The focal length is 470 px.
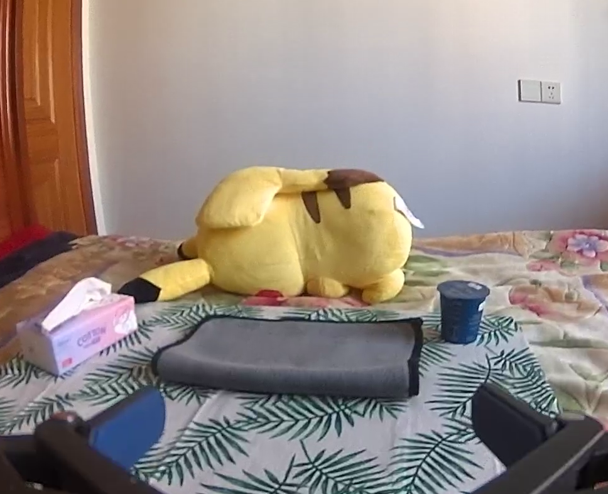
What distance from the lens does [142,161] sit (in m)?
1.859

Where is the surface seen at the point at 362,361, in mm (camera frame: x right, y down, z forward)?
(61, 119, 471)

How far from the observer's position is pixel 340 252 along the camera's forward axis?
732 millimetres

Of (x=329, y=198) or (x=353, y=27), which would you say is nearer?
(x=329, y=198)

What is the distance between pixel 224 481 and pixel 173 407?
0.121 meters

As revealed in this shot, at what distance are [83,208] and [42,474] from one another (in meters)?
2.000

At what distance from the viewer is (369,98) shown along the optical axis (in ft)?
5.237

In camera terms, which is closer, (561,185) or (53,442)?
(53,442)

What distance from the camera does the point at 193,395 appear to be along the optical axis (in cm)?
44.3

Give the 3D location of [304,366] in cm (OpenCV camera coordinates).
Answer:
(0.1, 12.3, 46.7)

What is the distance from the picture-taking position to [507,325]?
56.0cm

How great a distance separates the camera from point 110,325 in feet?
1.804

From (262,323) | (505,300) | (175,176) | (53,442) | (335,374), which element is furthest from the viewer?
(175,176)

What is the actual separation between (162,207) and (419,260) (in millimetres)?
1311

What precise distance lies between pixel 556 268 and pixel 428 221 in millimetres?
865

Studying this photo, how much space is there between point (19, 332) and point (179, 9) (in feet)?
5.176

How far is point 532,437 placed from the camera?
86 millimetres

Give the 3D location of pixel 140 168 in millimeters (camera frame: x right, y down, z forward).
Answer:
(-692, -339, 1867)

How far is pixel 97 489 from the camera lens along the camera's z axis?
0.202 ft

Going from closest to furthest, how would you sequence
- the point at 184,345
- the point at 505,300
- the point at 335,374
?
the point at 335,374, the point at 184,345, the point at 505,300

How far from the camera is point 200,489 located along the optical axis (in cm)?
30.8

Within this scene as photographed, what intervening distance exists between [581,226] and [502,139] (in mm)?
448

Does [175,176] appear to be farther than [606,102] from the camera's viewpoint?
Yes
